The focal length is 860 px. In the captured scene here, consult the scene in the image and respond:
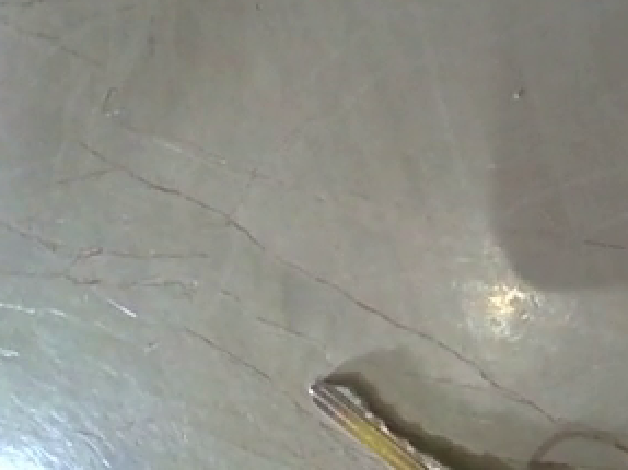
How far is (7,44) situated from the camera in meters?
0.14

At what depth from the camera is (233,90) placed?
122 millimetres

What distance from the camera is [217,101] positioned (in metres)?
0.12

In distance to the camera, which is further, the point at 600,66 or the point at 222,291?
the point at 222,291

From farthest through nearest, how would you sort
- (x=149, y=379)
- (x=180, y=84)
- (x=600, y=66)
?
(x=149, y=379) > (x=180, y=84) > (x=600, y=66)

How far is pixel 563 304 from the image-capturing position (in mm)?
110

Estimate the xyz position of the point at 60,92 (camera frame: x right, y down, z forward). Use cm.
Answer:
(-3.8, -2.2, 13.8)

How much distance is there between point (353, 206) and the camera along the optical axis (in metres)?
0.12

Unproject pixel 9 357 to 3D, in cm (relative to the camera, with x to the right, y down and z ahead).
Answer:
(-5.6, 2.3, 17.2)

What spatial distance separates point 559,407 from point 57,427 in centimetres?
10.1

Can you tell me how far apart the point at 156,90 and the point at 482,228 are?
0.05m

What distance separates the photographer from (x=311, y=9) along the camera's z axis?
0.11 meters

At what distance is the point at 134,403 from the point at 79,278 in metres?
0.03

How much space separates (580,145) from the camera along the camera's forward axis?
0.10 meters

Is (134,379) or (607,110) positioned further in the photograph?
(134,379)

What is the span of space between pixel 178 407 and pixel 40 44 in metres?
0.06

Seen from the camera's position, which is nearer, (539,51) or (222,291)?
(539,51)

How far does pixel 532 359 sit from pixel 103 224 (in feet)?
0.24

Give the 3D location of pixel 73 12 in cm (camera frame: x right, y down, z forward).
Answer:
(-3.4, -3.2, 13.0)

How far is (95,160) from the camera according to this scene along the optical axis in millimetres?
140

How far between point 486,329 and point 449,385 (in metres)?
0.01

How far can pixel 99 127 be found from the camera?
0.14m

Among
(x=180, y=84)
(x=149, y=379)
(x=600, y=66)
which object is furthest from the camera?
(x=149, y=379)
